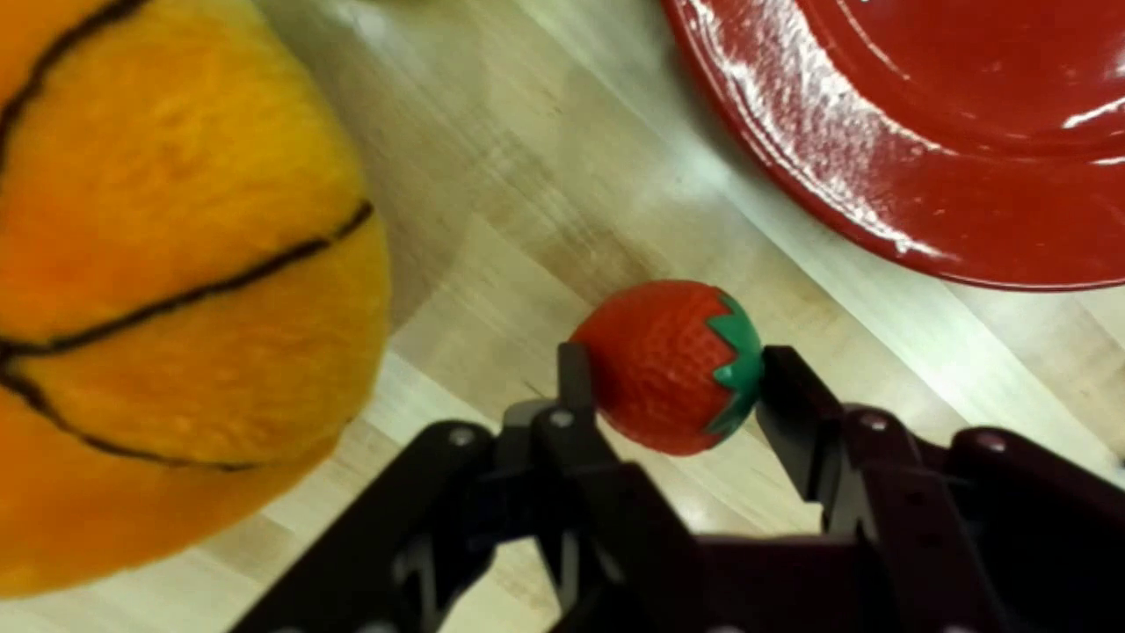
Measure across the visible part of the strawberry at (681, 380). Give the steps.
Actual span ≈ 4.4 cm
Endpoints: (640, 285), (711, 448)
Span in the image = √((711 - 640)² + (448 - 285)²) = 178 px
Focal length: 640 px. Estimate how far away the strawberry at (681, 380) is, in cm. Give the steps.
Distance from the camera = focal length · actual span / span in the image = 640 · 4.4 / 178 = 15.8 cm
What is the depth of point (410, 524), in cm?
9.3
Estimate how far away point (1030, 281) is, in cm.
18.6
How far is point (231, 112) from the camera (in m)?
0.11
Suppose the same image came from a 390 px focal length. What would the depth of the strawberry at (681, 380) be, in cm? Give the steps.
Distance from the camera = focal length · actual span / span in the image = 390 · 4.4 / 178 = 9.6 cm
